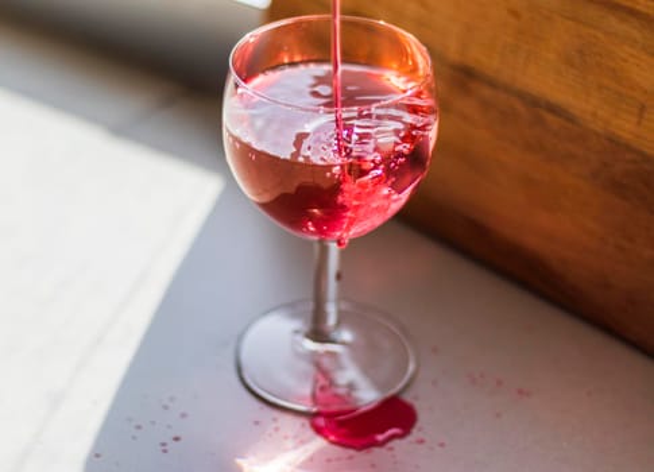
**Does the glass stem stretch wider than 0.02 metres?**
No.

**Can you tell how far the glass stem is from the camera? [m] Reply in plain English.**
It's 0.680 metres away.

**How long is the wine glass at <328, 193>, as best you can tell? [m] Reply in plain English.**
Approximately 0.140 metres.

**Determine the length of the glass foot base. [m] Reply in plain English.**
Roughly 0.067 metres.

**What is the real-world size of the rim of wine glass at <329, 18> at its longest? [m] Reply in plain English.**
My estimate is 0.070 metres.

